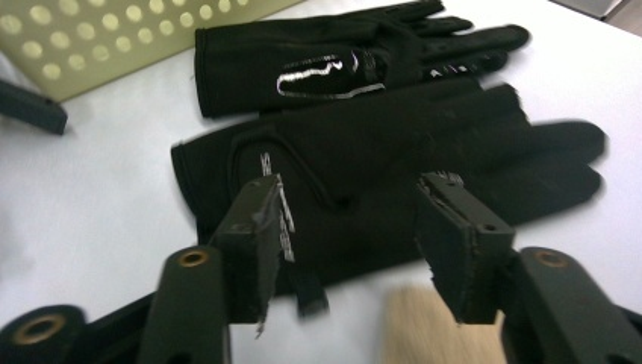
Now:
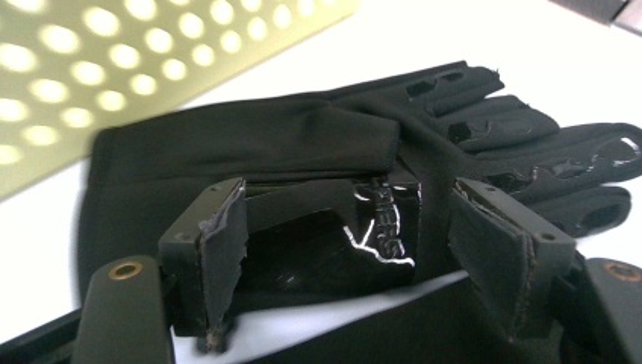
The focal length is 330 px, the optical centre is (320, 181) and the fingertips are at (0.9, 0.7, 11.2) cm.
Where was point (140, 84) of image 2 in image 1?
[222, 3]
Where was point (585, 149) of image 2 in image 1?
[486, 34]
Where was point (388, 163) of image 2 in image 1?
[372, 36]
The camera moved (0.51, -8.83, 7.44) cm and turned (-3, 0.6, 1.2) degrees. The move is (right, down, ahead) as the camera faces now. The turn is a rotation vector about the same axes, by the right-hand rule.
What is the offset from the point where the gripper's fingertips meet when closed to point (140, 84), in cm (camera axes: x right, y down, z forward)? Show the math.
In image 1: (222, 3)
Lens distortion: small
Corrected for the turn = (222, 3) rotated by (3, -0.6, -1.2) degrees = (211, -18)
Disparity in y = -18 - 84 = -102 px
Pixels from centre = -18 - 181 = -199 px
Depth = (focal length * move down - pixels from centre * move ahead) / disparity = (330 * (-8.83) - (-199) * 7.44) / (-102) = (-2913.9 - (-1480.56)) / (-102) = -1433.34 / (-102) = 14.1 cm
Right of the camera = (x - centre x) * depth / focal length = (140 - 320) * 14.1 / 330 = -7.7 cm
Down from the camera = (y - centre y) * depth / focal length = (84 - 181) * 14.1 / 330 = -4.1 cm
Offset = (right, down, depth) - fingertips = (-7.7, -4.1, 14.1) - (0.9, 0.7, 11.2) = (-8.6, -4.8, 2.9) cm
Would closing now pinch that exact spot? no
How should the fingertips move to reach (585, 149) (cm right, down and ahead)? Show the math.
In image 1: (486, 34)
Lens distortion: small
Corrected for the turn = (486, 34) rotated by (3, -0.6, -1.2) degrees = (482, 10)
Disparity in y = 10 - 149 = -139 px
Pixels from centre = 10 - 181 = -171 px
Depth = (focal length * move down - pixels from centre * move ahead) / disparity = (330 * (-8.83) - (-171) * 7.44) / (-139) = (-2913.9 - (-1272.24)) / (-139) = -1641.66 / (-139) = 11.8 cm
Right of the camera = (x - centre x) * depth / focal length = (585 - 320) * 11.8 / 330 = 9.5 cm
Down from the camera = (y - centre y) * depth / focal length = (149 - 181) * 11.8 / 330 = -1.1 cm
Offset = (right, down, depth) - fingertips = (9.5, -1.1, 11.8) - (0.9, 0.7, 11.2) = (8.6, -1.8, 0.6) cm
Would closing now pinch that exact spot? no
